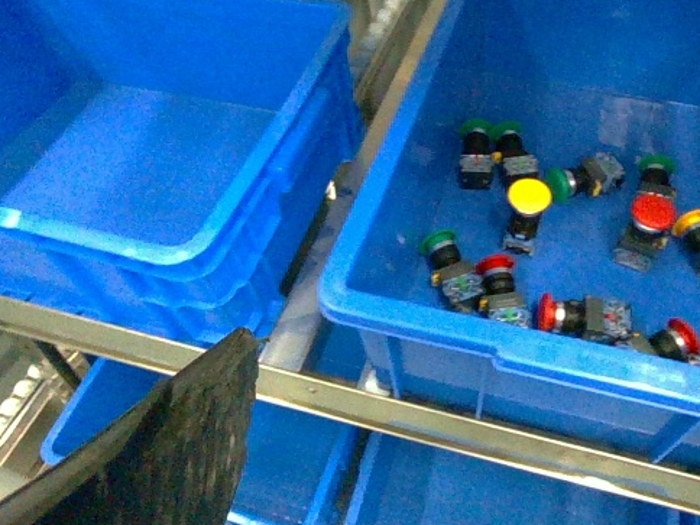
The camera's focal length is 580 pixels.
### Is the yellow button at (530, 195) on the gripper's right or left side? Use a full sentence.
With the gripper as reference, the yellow button at (530, 195) sits to the right.

### Work out how far the yellow button at (530, 195) is from the camera's viewpoint. Use a full sentence.
The yellow button at (530, 195) is at a depth of 0.526 m.

